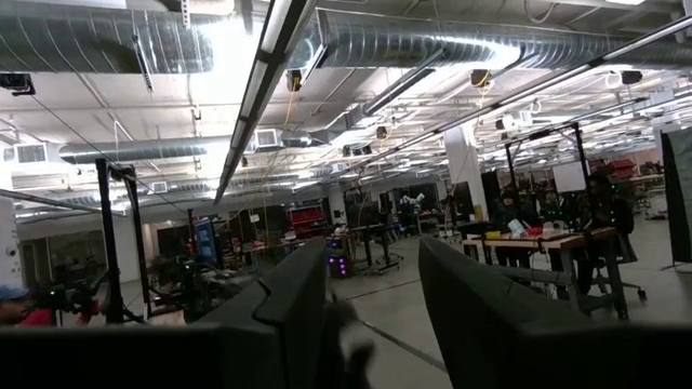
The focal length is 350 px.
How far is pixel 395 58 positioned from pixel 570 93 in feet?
12.053

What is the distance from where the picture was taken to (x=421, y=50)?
3189mm

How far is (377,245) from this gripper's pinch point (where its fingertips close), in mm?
6157

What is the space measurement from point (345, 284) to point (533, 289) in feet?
10.588

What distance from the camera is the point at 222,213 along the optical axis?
5801 millimetres

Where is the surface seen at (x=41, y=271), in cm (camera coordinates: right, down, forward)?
(-430.7, 113.3, 495.8)

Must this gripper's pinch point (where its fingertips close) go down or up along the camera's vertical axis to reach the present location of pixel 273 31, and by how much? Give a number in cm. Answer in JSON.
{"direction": "up", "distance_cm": 84.6}

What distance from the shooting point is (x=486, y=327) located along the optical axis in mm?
68

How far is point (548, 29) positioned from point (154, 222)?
19.107 feet

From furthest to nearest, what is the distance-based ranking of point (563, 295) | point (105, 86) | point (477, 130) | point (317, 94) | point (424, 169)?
point (424, 169) → point (477, 130) → point (317, 94) → point (105, 86) → point (563, 295)

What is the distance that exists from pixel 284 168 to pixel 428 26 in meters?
3.769

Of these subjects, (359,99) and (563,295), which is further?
(359,99)

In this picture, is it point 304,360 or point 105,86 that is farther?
point 105,86

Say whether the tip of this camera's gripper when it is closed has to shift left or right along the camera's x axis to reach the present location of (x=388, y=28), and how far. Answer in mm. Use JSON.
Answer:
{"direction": "right", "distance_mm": 362}

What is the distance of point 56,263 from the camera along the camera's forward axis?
16.507ft

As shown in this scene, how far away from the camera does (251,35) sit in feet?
8.148

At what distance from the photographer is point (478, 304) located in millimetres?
70

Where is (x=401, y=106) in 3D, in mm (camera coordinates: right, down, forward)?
(906, -1367, 5601)

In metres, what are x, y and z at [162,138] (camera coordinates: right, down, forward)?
(-2.694, -0.790, 5.181)

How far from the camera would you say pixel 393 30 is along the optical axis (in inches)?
117.45

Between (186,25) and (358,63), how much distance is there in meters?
1.497

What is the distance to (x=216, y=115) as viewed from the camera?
492.7 centimetres

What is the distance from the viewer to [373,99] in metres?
5.216

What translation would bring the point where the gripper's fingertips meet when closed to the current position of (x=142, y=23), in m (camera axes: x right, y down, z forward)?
(-1.287, -1.084, 2.090)

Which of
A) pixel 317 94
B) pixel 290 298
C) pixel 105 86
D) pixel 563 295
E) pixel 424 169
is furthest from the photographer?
pixel 424 169

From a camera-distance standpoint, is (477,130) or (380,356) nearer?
(380,356)

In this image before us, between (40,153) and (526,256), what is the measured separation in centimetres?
606.6
